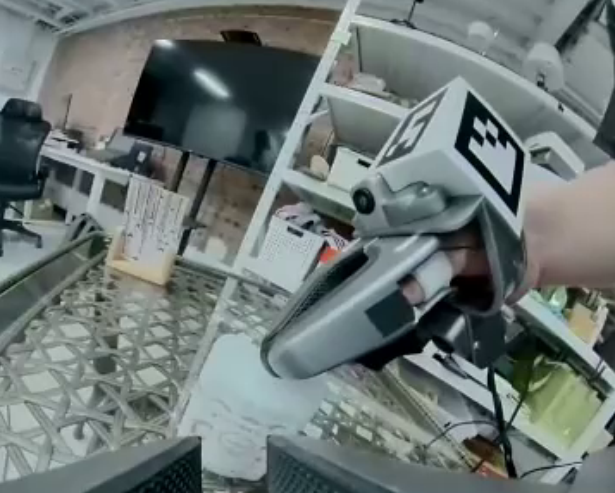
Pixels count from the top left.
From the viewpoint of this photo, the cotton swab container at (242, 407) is 11.7 centimeters away.
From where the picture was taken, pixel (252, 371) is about 12.4 centimeters away.
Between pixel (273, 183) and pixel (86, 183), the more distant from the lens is pixel (86, 183).
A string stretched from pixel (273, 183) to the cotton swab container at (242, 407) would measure 111.7 centimeters.
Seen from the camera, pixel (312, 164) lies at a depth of 117.9 centimeters.
